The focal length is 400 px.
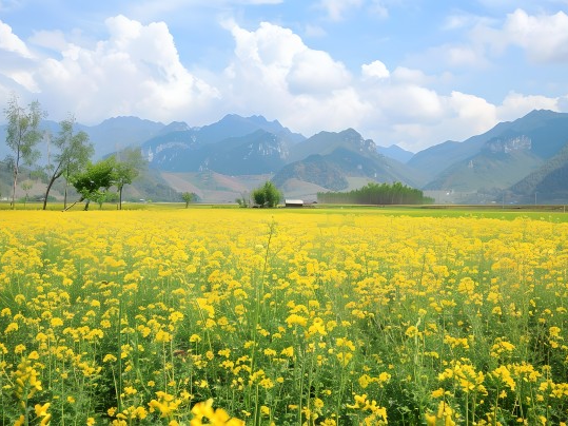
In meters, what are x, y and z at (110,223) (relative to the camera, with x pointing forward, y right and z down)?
(25.34, -10.94, 0.64)

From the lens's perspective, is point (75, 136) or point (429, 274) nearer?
point (429, 274)

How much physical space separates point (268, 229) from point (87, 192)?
59.9 metres

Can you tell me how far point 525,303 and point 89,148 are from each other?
7375 centimetres

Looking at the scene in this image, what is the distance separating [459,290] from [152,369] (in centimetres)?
545

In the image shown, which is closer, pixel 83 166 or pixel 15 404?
pixel 15 404

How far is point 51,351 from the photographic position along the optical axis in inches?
203

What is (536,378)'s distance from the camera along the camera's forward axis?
5.03 metres

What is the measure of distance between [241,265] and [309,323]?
17.5 ft

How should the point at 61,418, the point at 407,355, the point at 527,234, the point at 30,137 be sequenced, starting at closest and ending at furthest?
the point at 61,418, the point at 407,355, the point at 527,234, the point at 30,137

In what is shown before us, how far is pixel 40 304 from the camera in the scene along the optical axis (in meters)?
7.61

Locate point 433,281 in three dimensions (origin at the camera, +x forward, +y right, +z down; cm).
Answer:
(778, 295, 134)

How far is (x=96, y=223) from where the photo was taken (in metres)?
24.8

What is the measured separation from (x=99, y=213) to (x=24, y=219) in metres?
14.7

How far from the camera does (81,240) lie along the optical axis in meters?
15.5

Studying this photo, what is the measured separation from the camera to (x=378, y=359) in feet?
18.5

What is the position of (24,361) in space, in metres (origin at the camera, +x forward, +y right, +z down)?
(2.44, -1.57, 0.90)

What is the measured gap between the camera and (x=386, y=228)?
67.7 ft

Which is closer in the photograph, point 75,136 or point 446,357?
point 446,357

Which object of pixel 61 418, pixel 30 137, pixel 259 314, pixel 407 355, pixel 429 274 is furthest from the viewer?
pixel 30 137

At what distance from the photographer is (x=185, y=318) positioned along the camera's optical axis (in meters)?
7.17

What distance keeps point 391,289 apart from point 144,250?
8065 millimetres

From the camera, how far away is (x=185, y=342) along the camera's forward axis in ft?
21.6
